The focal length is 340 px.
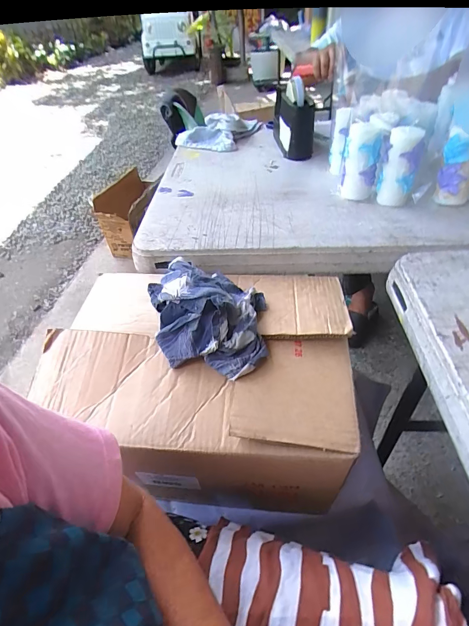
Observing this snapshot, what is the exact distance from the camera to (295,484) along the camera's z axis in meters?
0.39

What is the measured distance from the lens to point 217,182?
2.229 feet

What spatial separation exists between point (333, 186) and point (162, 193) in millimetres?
321

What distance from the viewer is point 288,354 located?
1.329ft

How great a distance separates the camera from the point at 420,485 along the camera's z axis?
94.3 cm

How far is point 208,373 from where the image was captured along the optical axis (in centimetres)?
39.6

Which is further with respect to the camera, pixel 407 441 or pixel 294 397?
pixel 407 441

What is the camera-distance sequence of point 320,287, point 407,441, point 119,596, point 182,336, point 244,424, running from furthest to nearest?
1. point 407,441
2. point 320,287
3. point 182,336
4. point 244,424
5. point 119,596

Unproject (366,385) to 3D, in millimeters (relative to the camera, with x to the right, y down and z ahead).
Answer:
(234, 129, 606)

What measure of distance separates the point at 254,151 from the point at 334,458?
2.279 feet

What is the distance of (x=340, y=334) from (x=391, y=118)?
401mm

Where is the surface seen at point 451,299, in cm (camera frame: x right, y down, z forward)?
(24.8, -1.6, 39.1)

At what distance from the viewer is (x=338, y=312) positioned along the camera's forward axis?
1.423ft

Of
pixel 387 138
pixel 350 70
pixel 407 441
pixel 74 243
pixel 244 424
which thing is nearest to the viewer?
pixel 244 424

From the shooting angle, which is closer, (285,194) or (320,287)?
(320,287)

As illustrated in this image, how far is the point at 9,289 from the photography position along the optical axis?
6.171ft

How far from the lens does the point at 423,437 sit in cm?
102.4

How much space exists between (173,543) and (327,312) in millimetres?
301

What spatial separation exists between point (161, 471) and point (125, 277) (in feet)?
0.91

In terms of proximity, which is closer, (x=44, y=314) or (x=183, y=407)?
(x=183, y=407)

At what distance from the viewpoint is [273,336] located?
0.41 meters

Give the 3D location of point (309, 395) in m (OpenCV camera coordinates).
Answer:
(0.080, 0.087, 0.364)

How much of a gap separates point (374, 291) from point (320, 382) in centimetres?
110.9
